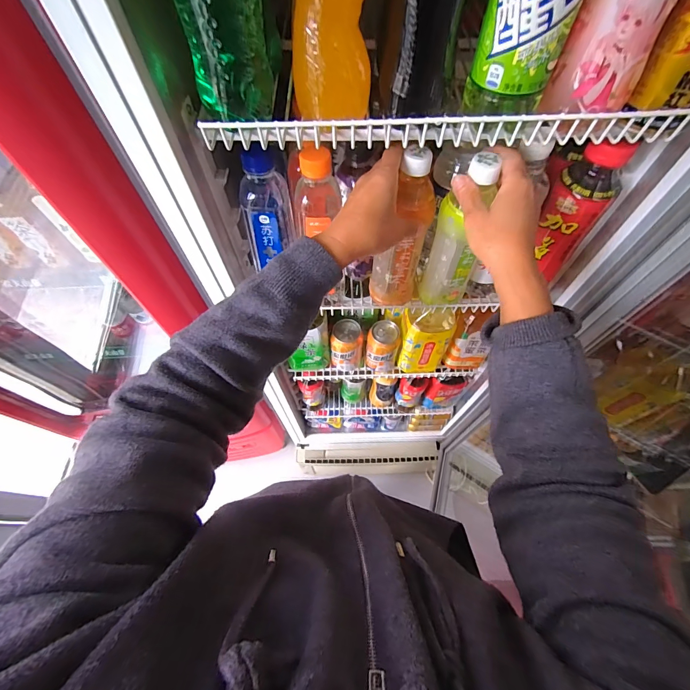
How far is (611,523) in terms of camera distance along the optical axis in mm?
247

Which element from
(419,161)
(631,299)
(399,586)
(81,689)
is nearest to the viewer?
(81,689)

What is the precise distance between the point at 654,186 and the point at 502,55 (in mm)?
226

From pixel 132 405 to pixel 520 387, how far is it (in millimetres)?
314

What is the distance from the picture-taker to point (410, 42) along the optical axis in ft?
0.834

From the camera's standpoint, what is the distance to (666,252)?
1.106 ft

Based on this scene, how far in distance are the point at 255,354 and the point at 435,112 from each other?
252 millimetres

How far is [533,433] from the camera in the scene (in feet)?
0.972

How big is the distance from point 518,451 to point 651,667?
147 mm

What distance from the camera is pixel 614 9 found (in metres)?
0.230

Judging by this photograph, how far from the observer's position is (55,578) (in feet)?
0.545

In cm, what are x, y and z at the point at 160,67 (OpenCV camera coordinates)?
(-14.3, -21.5, 26.7)

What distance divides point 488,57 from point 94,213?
40.6 centimetres

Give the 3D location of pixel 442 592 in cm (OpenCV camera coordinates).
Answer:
(6.3, 16.0, 22.3)

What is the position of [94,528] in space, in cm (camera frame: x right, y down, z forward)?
(-13.7, 10.0, 18.9)

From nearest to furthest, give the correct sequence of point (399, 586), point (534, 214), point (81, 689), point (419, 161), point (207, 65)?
point (81, 689)
point (399, 586)
point (207, 65)
point (534, 214)
point (419, 161)

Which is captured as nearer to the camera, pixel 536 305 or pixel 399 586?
pixel 399 586

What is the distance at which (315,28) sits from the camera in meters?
0.245

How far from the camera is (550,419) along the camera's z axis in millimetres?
288

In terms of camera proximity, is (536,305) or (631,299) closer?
(536,305)

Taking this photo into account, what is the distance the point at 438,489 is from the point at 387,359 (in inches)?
24.58

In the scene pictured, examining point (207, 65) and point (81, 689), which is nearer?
point (81, 689)

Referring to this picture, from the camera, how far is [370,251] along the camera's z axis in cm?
31.9
